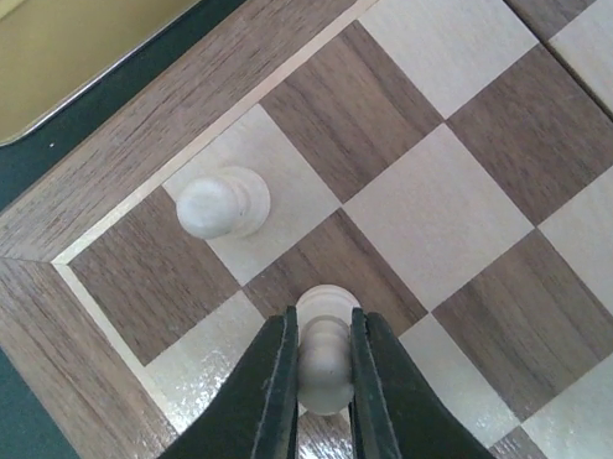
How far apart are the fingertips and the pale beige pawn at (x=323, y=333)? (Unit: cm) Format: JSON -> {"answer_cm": 1.0}
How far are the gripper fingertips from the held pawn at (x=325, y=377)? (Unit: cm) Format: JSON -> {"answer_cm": 1.4}
